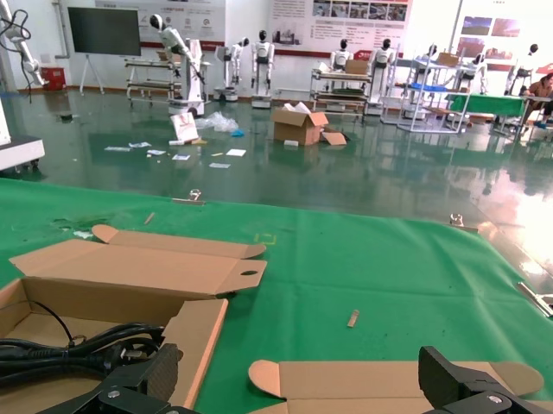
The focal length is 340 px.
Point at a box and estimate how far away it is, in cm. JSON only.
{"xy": [300, 127], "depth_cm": 406.0}
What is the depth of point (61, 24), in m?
5.516
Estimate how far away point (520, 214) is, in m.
2.692
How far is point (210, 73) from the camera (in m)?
5.768
